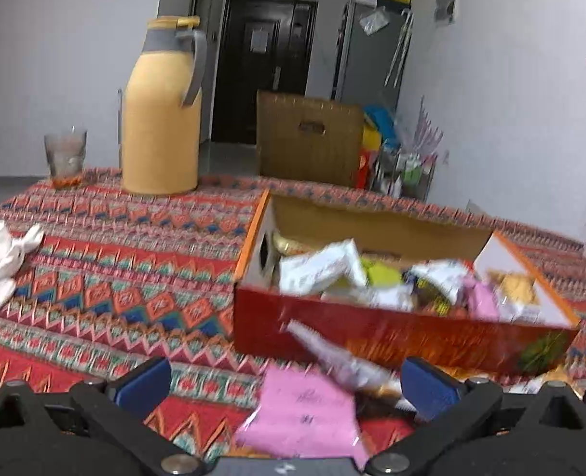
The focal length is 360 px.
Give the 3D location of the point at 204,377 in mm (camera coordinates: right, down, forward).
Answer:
(-67, 104, 250)

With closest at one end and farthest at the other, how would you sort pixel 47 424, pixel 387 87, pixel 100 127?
pixel 47 424
pixel 100 127
pixel 387 87

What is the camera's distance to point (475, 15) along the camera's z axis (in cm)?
153.7

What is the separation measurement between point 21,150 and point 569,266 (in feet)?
12.15

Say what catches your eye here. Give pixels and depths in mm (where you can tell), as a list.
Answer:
- pink packet (307, 411): 199 mm
- glass (65, 150)
- open orange cardboard box (389, 334): 259 mm
- pale lilac packet (341, 359): 216 mm
- yellow thermos jug (161, 106): 526 mm

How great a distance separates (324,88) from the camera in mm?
4558

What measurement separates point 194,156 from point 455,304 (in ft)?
1.61

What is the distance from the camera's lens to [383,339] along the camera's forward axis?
0.26 meters

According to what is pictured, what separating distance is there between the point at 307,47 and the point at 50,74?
10.527ft

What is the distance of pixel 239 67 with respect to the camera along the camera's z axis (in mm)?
4440

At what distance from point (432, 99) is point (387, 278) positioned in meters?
2.19

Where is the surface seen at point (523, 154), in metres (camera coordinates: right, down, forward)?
(0.912, -0.354, 1.200)

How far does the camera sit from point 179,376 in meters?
0.25

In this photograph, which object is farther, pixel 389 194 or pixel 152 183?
pixel 389 194

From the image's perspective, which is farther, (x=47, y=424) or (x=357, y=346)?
(x=357, y=346)

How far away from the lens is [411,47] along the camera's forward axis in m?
2.63

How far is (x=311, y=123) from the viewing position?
1.21m

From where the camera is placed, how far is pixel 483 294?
1.005 ft
